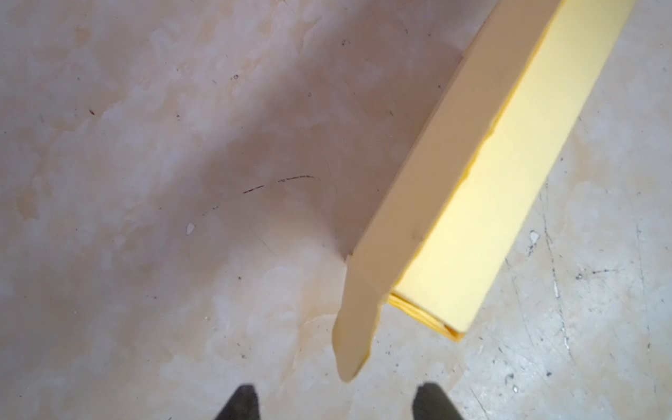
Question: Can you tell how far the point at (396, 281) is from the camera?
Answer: 0.11 meters

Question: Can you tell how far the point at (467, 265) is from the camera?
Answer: 0.13 meters

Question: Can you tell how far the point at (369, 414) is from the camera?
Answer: 0.22 meters

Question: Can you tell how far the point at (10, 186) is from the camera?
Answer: 0.24 meters

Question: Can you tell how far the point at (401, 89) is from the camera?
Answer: 0.24 meters

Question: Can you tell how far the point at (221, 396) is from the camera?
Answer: 0.23 meters

